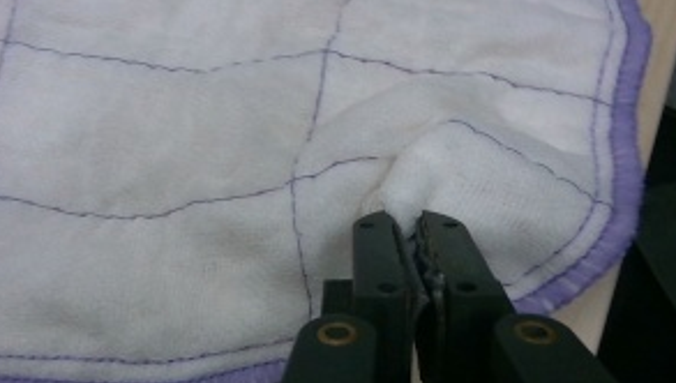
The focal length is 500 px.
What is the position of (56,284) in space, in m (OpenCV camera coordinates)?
(-0.055, 0.019, 0.100)

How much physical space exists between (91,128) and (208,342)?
65 mm

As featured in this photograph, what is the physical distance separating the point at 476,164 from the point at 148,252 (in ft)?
0.23

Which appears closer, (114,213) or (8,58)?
(114,213)

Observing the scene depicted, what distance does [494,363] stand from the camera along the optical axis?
65 millimetres

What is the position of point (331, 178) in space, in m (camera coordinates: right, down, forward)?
(-0.001, -0.003, 0.115)

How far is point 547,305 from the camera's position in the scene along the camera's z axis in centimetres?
9.5

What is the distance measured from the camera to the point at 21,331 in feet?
0.31

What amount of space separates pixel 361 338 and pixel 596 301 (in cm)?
5.8

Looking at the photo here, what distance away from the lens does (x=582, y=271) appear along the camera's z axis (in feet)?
0.32

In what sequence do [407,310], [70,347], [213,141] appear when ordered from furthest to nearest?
[213,141] → [70,347] → [407,310]

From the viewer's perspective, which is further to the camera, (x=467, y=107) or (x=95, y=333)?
(x=467, y=107)

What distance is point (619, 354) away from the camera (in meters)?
0.20

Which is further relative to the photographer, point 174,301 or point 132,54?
point 132,54

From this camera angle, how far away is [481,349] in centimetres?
7.2

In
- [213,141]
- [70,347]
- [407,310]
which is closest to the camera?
[407,310]

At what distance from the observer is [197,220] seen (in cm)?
11.1

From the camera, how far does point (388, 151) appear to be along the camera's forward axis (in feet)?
0.39

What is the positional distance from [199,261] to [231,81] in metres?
0.06

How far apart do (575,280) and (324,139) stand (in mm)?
65

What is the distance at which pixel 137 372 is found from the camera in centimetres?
9.3

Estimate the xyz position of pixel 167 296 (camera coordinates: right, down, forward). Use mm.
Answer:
(-34, 21, 100)
